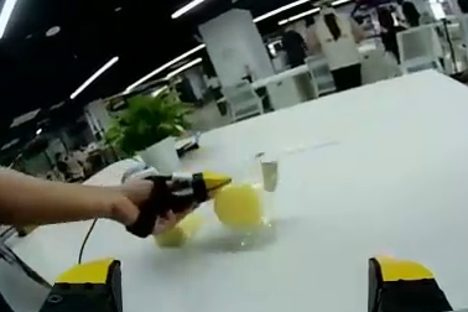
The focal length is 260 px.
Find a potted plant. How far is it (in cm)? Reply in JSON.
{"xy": [146, 128], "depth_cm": 92.4}
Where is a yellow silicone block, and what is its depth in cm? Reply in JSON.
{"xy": [173, 238], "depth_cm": 47.3}
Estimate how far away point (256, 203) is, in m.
0.402
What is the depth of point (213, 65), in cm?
557.4
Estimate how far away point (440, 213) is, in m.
0.263
